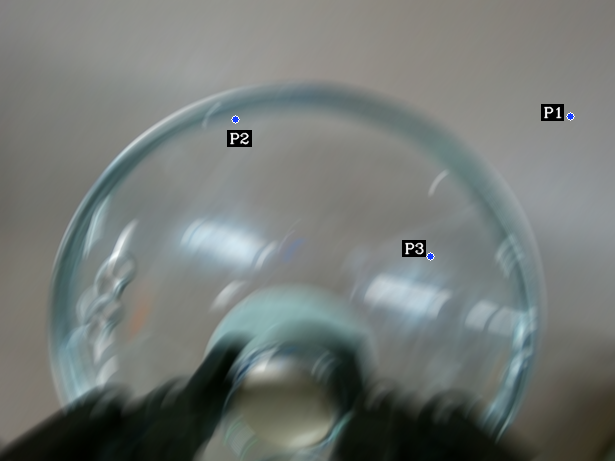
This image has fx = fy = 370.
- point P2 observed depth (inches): 11.5
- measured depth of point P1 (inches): 11.5
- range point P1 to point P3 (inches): 6.1
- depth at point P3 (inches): 11.8
